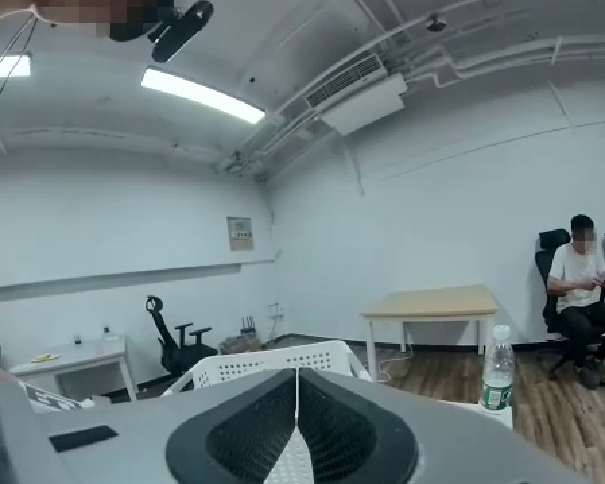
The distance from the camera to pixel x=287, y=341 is 316.5 cm.
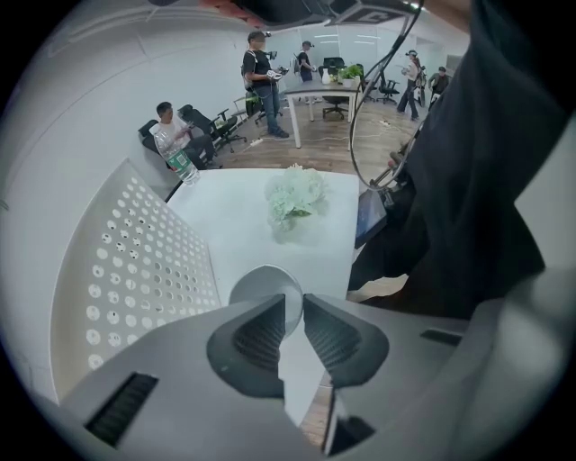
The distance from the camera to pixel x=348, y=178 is 29.1 cm.
